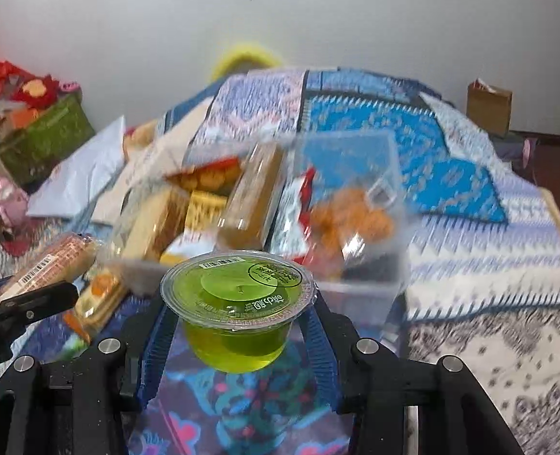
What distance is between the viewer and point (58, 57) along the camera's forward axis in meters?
1.121

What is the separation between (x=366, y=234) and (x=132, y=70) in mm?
1524

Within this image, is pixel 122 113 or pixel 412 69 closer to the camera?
pixel 412 69

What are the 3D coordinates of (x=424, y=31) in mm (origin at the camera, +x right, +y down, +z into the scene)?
(666, -826, 980)

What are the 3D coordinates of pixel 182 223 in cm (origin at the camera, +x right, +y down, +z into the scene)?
(-8.8, -0.3, 26.0)

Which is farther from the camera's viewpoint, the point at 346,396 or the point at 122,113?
the point at 122,113

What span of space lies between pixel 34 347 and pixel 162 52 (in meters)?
1.364

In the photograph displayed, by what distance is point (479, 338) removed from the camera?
183mm

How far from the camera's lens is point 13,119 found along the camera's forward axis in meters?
0.914

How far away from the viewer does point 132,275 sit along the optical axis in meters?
0.245

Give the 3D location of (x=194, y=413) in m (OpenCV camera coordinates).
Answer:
(-0.058, 0.139, 0.184)

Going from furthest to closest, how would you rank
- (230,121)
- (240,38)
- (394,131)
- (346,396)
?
(240,38), (230,121), (394,131), (346,396)

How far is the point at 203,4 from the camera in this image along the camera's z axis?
99.3 centimetres

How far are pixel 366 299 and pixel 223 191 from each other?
0.160m

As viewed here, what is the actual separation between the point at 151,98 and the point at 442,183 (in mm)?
1473

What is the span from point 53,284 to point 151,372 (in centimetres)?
12.1

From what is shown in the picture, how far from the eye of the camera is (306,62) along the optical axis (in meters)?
1.175

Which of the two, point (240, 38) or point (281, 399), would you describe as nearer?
point (281, 399)

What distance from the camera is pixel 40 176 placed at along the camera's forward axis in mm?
1185

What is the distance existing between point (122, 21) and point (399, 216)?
1.517m

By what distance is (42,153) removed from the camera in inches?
43.19

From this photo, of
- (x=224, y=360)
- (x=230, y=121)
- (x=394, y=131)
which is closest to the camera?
(x=224, y=360)

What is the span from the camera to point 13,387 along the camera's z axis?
44mm
